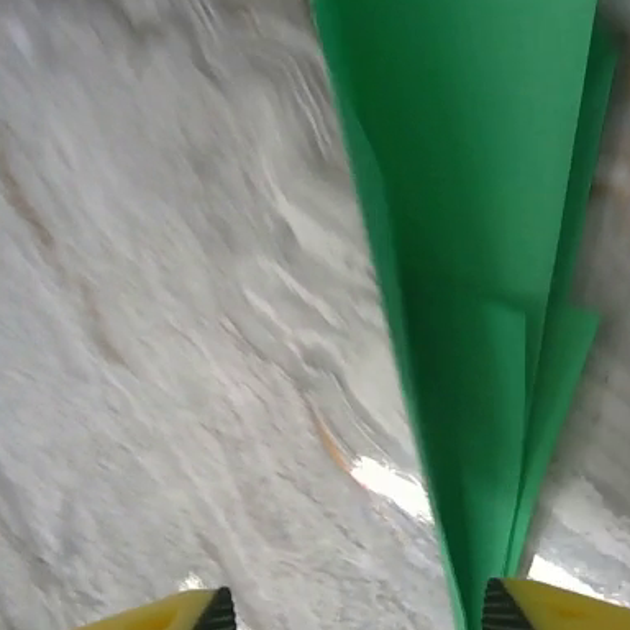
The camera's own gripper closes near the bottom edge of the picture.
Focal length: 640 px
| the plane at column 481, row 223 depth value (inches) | 5.2 |
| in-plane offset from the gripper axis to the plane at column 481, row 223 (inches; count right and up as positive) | (1.0, 1.7) |
